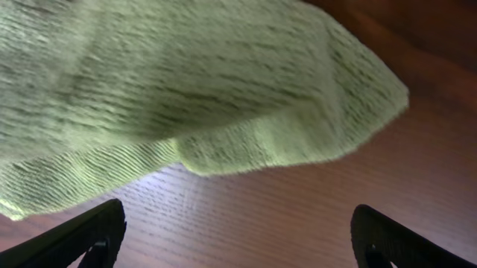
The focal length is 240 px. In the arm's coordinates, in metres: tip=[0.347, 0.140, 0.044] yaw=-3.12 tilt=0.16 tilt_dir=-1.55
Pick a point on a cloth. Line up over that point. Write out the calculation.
Cloth: pixel (224, 85)
Spot straight below the gripper: (236, 165)
Offset right in the picture ~ -0.006 m
Offset up in the picture ~ 0.050 m
Picture right, in the arm's axes = (cos(yaw), sin(yaw)) = (cos(-3.12), sin(-3.12)) = (-1.000, -0.022)
Picture up, in the arm's axes = (-sin(yaw), cos(yaw)) = (0.022, -1.000)
Move = offset right * picture right + offset up * picture up = -0.006 * (-1.000, -0.022) + 0.050 * (0.022, -1.000) = (0.007, -0.050) m
Target = tip + move = (0.347, 0.140) + (0.007, -0.050) = (0.354, 0.090) m
Length of the move = sqrt(0.007**2 + (-0.050)**2) = 0.050 m
Lined up before the move (within 0.02 m)? 0.050 >= 0.02, so no
